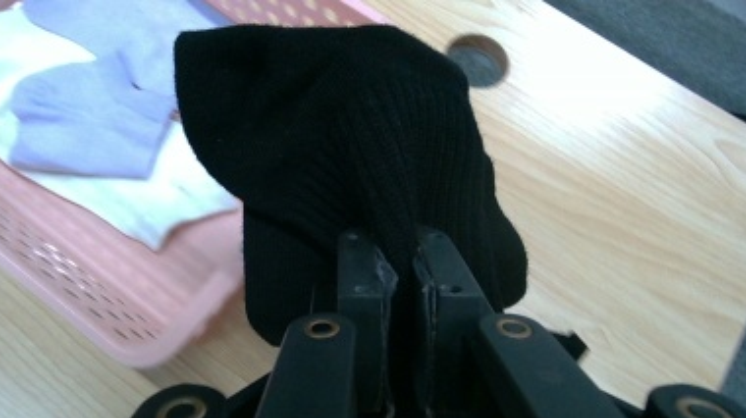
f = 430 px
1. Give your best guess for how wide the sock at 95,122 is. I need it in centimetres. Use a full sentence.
The estimated width of the sock at 95,122 is 10.2cm.
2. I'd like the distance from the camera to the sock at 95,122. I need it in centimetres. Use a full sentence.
Relative to the camera, the sock at 95,122 sits at a depth of 28.1cm.
